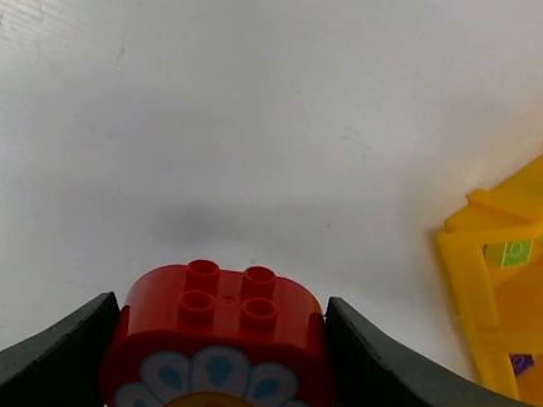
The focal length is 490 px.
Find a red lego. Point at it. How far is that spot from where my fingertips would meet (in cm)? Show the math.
Where the fingertips would meet: at (221, 302), depth ≈ 14.9 cm
Red lego: at (215, 357), depth ≈ 11.7 cm
Ahead = object depth − fingertip depth = 11.7 − 14.9 = -3.2 cm
Right of the fingertips ≈ 0.0 cm
Down from the fingertips ≈ 0.9 cm
Distance = √(ahead² + right² + down²) = √((-3.2)² + 0.0² + 0.9²) = 3.3 cm
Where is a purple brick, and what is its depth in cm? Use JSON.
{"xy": [523, 363], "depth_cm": 47.9}
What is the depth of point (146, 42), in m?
0.284
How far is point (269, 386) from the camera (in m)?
0.121
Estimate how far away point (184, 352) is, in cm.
11.6
